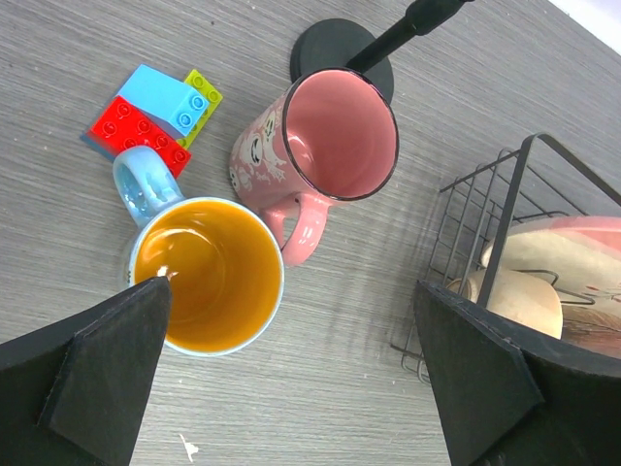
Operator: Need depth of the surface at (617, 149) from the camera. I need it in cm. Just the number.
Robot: 63.2
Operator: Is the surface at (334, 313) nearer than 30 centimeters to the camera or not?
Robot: No
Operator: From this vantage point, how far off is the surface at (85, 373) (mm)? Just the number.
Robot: 88
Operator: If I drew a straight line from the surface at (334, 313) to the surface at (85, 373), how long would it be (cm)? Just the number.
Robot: 30.8
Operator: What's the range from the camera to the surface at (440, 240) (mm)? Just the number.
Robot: 453
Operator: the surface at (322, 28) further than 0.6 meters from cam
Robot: No
